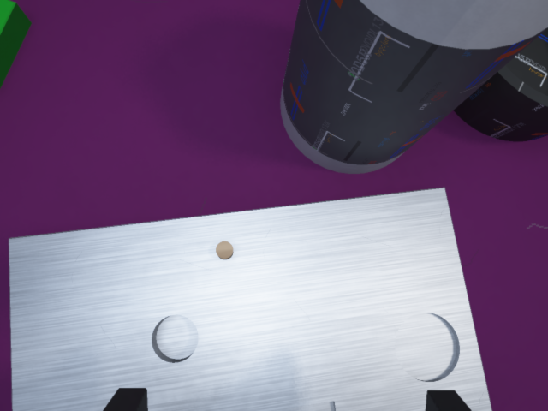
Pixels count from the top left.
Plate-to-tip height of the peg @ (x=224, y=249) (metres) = 0.007
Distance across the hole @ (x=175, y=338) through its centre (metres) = 0.018
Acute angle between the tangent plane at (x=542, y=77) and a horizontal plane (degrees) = 0
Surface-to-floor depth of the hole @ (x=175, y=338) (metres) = 0.010
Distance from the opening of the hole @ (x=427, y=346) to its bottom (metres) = 0.003
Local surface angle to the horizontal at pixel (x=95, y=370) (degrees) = 0
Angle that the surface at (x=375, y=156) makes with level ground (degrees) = 90
